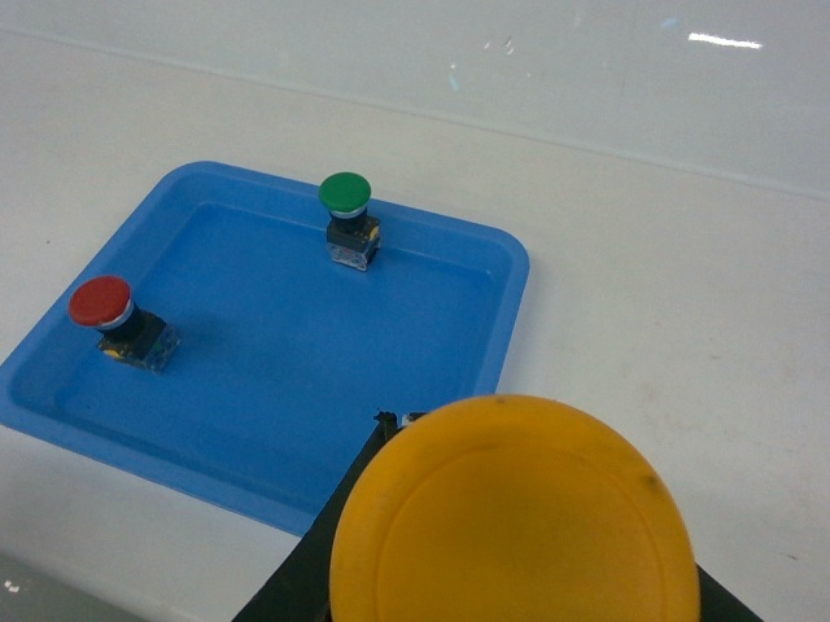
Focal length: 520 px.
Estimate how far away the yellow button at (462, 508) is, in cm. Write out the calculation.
Actual size ≈ 4.3 cm
Endpoints: (344, 508), (677, 508)
Size in the image = 677 - 344 = 333 px
Depth = focal length × actual size / size in the image = 520 × 4.3 / 333 = 6.7 cm
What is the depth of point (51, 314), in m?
0.376
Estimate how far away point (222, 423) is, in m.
0.359
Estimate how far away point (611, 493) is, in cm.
6.4
